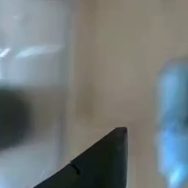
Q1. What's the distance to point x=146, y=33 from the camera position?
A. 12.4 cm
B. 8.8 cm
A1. A. 12.4 cm

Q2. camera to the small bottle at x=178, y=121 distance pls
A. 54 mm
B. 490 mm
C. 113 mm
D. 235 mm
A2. C. 113 mm

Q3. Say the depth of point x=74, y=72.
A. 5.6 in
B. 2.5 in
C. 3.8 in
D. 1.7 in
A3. A. 5.6 in

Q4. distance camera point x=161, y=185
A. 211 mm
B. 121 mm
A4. B. 121 mm

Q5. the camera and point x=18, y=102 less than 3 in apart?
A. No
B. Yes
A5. A. No

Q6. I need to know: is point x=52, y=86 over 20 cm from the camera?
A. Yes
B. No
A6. B. No

